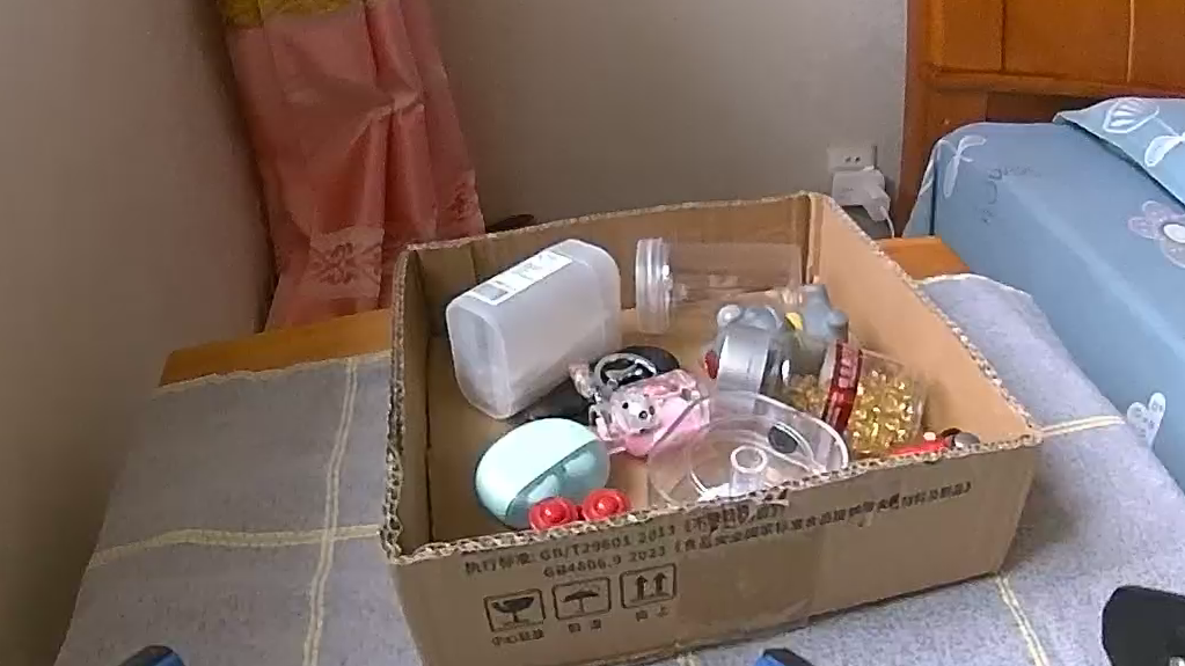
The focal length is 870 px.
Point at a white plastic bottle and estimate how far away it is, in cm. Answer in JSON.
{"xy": [539, 319], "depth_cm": 41.1}
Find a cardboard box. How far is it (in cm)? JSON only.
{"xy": [500, 606], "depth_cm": 29.9}
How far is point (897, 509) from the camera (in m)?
0.288
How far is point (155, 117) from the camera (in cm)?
71.0
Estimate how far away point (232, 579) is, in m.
0.396
